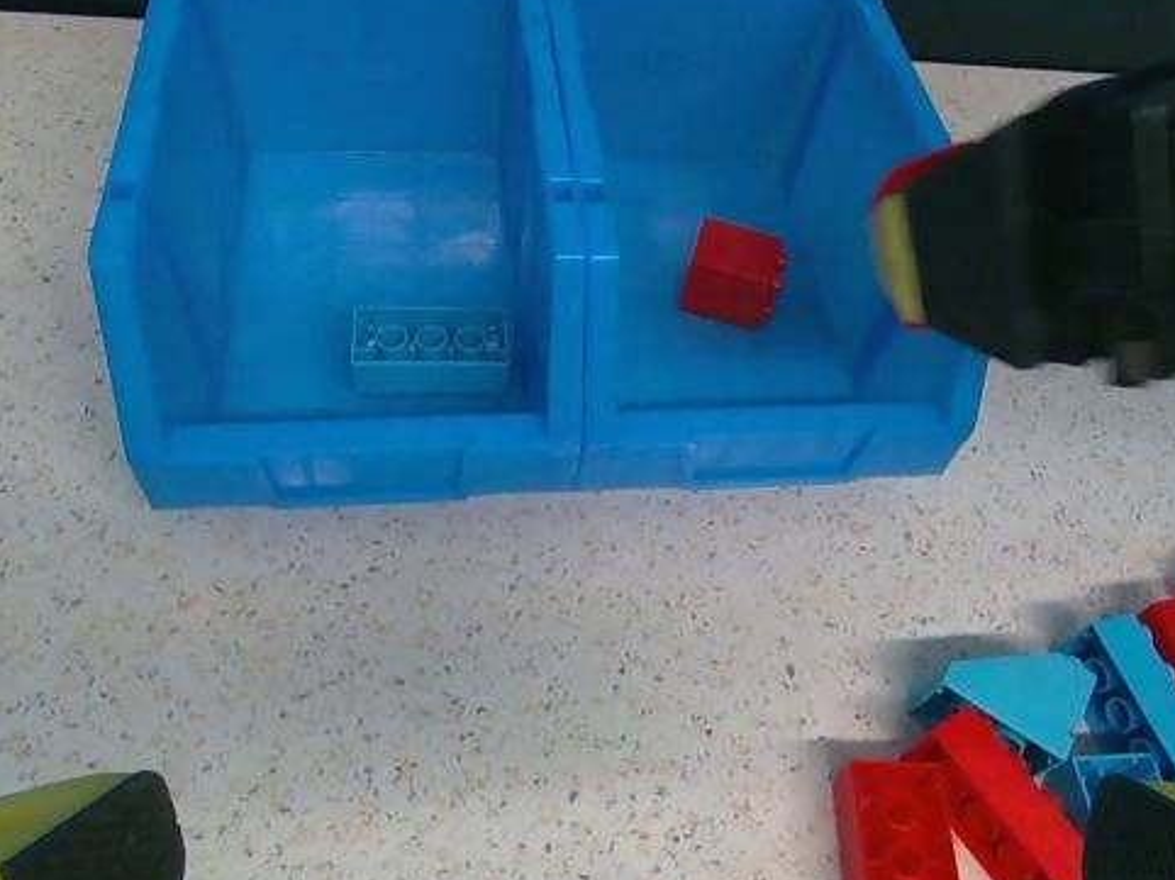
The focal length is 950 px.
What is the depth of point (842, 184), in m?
0.446
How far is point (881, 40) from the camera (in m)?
0.407
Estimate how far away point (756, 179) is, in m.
0.512
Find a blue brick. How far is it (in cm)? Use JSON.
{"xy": [1142, 713], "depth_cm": 33.4}
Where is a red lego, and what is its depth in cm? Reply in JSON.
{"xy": [893, 815], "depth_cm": 31.0}
